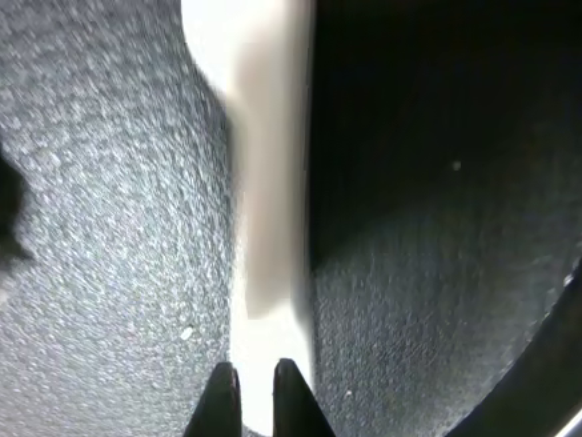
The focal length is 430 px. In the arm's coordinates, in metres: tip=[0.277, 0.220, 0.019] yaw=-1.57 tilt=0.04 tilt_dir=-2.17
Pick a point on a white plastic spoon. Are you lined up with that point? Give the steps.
White plastic spoon: pixel (269, 199)
Spot straight below the gripper: (262, 332)
Gap right in the picture ~ 0.001 m
Gap up in the picture ~ 0.038 m
Picture right, in the arm's axes = (cos(yaw), sin(yaw)) = (cos(-1.57), sin(-1.57)) = (0.001, -1.000)
Picture up, in the arm's axes = (-sin(yaw), cos(yaw)) = (1.000, 0.001)
Move = gap right * picture right + gap up * picture up = 0.001 * (0.001, -1.000) + 0.038 * (1.000, 0.001) = (0.038, -0.001) m
New position = tip + move = (0.277, 0.220) + (0.038, -0.001) = (0.315, 0.219) m
Distance to move = sqrt(0.038**2 + (-0.001)**2) = 0.038 m
Lined up (within 0.02 m)? 0.038 >= 0.02, so no
